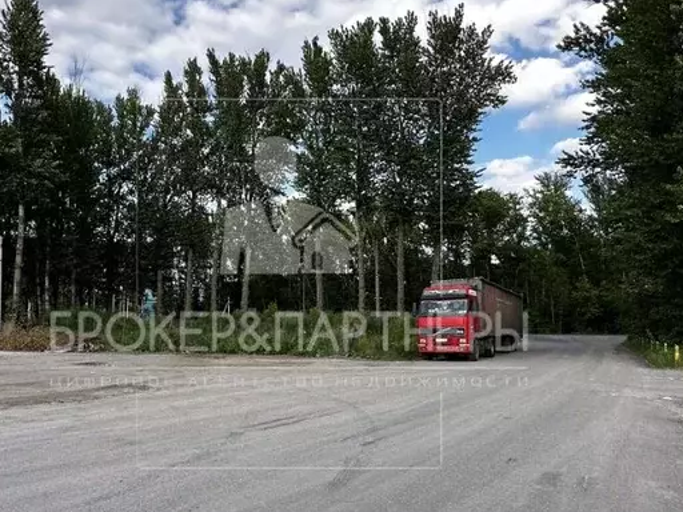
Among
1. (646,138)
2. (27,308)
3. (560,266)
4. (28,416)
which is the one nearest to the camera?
(28,416)

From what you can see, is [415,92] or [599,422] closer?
[599,422]

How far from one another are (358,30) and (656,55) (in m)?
15.9

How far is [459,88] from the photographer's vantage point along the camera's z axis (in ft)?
113

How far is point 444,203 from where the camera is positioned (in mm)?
34337

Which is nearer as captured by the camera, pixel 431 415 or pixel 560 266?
pixel 431 415

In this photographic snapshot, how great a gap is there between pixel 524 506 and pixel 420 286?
47491 mm

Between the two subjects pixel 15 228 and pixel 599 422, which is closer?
pixel 599 422

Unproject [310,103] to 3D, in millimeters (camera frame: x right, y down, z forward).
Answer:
(-1992, -9010, 39351)

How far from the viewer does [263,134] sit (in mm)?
43492

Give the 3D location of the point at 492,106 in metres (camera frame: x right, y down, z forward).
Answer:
(7.56, -7.53, 34.30)

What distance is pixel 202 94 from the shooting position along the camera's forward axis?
1834 inches

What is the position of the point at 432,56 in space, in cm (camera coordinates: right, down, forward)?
(460, -1024, 3488)

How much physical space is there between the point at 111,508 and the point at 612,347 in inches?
1495

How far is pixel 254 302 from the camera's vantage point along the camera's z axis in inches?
2034

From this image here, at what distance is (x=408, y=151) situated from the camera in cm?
3421

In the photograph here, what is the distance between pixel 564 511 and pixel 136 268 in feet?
151

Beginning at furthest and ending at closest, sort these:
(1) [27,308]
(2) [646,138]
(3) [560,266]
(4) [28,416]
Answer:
(3) [560,266] > (1) [27,308] > (2) [646,138] > (4) [28,416]

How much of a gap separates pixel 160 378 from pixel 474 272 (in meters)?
52.2

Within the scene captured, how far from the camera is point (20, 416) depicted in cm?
996

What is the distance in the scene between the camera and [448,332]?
24800 mm

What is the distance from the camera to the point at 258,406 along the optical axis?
1140 centimetres

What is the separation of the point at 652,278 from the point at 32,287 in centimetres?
3833
